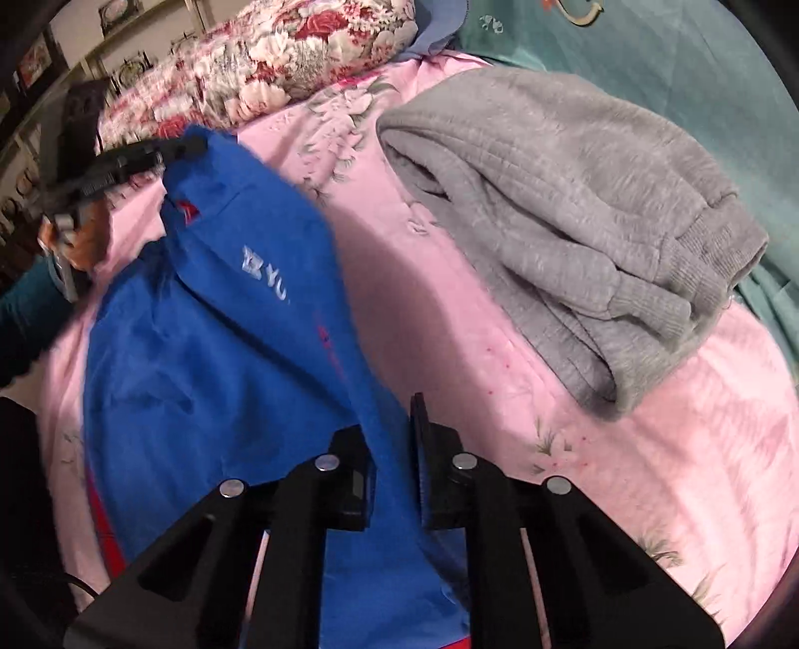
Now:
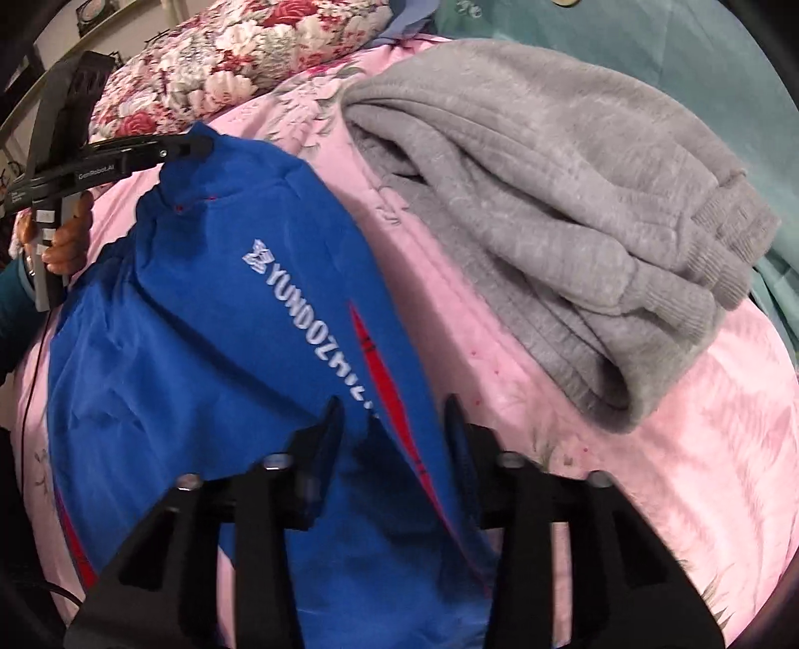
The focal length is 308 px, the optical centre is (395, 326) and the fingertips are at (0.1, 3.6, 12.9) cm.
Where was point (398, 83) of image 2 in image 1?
[428, 115]
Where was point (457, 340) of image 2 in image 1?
[474, 338]
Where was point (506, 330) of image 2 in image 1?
[517, 330]
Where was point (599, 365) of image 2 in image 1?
[594, 362]
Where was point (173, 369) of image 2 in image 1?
[223, 356]
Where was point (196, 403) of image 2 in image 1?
[246, 386]
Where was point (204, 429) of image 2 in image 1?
[252, 409]
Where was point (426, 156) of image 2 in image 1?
[451, 182]
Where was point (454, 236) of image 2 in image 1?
[476, 249]
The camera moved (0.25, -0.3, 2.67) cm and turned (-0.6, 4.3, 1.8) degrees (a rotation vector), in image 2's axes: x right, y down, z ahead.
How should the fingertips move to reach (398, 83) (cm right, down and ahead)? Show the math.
Same point in image 1: (428, 115)
Lens distortion: too large to triangulate
Depth by eye ≈ 11.7 cm
Right of the camera ≈ 0.2 cm
Down from the camera ≈ -12.0 cm
From the fingertips = (right, down, depth) − fingertips = (0.2, -12.0, 11.7) − (0.1, 3.6, 12.9) = (0.1, -15.6, -1.2) cm
If I closed now, would that point be between the fingertips? no
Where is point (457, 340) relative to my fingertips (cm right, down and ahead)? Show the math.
Same point in image 1: (474, 338)
Lens distortion: small
Corrected for the turn = (474, 338) rotated by (0.6, -4.3, -1.8) degrees = (450, 333)
Parallax in x = 450 − 457 = -7 px, too small to triangulate
Depth by eye ≈ 15.1 cm
Right of the camera = (x − centre x) × depth ÷ focal length = (457 − 395) × 15.1 ÷ 308 = 3.0 cm
Down from the camera = (y − centre y) × depth ÷ focal length = (340 − 326) × 15.1 ÷ 308 = 0.7 cm
From the fingertips = (right, down, depth) − fingertips = (3.0, 0.7, 15.1) − (0.1, 3.6, 12.9) = (2.9, -2.9, 2.2) cm
If I closed now, would that point be between the fingertips? no
